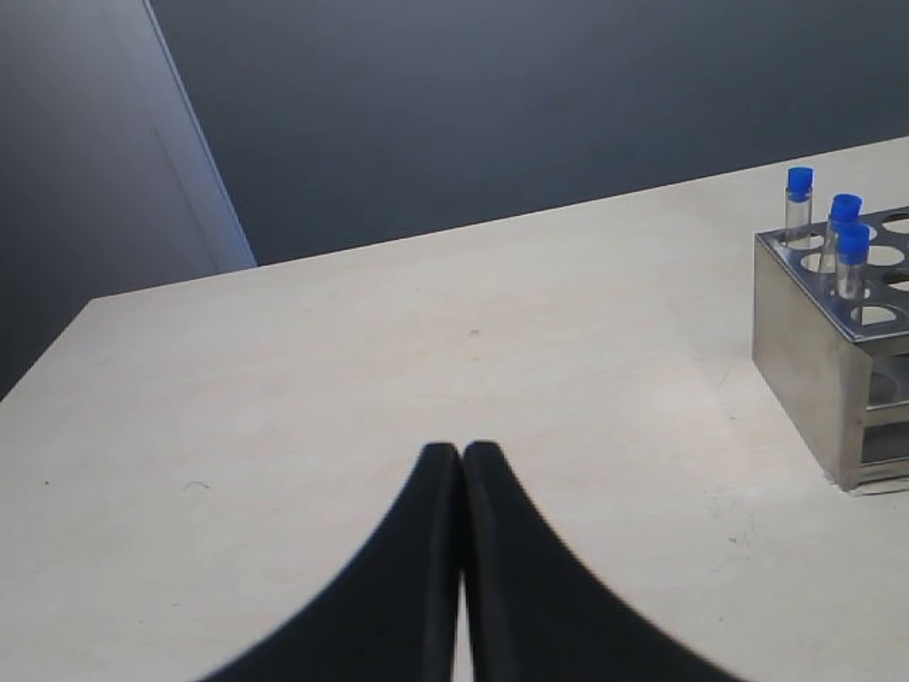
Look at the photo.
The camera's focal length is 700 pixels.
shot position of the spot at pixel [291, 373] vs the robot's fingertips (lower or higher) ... higher
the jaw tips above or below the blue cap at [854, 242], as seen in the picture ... below
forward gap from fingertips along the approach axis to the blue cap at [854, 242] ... 20.5 cm
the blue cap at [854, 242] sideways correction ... 17.8 cm right
